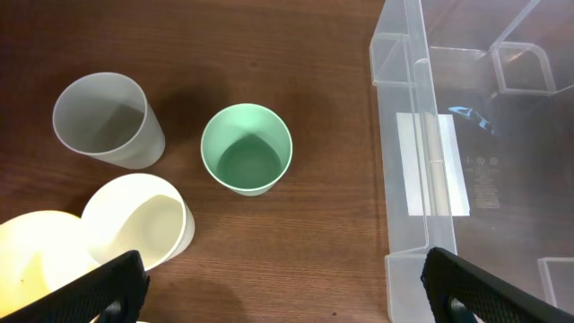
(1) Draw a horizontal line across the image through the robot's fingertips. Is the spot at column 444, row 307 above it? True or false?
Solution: False
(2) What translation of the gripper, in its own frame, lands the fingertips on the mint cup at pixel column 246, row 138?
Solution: 4.4 cm left, 4.3 cm down, 22.2 cm forward
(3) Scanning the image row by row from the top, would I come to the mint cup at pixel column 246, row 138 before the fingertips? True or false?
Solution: True
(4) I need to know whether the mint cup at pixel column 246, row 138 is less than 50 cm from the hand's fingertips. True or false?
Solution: True
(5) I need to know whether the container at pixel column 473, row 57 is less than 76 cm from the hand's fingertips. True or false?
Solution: True
